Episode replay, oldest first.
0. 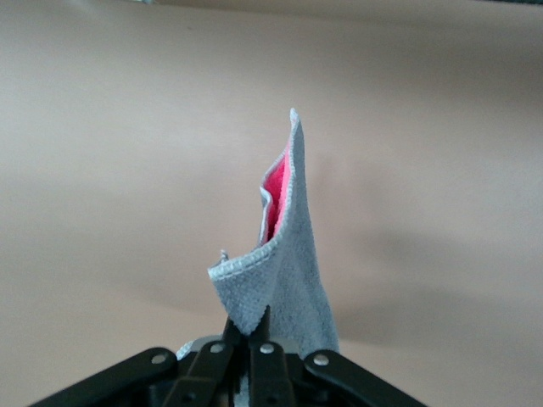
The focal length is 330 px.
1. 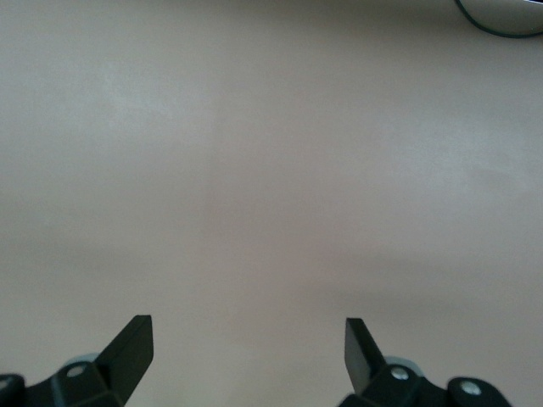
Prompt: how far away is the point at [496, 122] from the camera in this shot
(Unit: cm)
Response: 57.6 centimeters.

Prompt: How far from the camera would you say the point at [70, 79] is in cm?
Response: 55.7 centimeters.

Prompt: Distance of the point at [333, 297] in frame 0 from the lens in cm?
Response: 42.2 centimeters.

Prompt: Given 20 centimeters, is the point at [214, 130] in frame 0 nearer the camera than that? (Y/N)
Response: N.

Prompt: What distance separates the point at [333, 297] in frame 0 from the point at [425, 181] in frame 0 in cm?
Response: 18.5 centimeters.

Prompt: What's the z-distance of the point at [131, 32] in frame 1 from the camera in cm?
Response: 54.8 centimeters.

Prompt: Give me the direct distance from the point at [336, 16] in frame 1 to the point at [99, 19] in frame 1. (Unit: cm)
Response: 39.8 centimeters.

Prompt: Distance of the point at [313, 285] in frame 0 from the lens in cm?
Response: 18.3 centimeters.

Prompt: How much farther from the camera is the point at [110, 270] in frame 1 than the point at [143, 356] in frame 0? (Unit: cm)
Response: 49.0 centimeters.

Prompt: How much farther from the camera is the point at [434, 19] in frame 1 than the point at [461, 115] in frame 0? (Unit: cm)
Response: 16.6 centimeters.

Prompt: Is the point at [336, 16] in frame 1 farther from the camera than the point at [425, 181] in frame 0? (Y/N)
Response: Y.

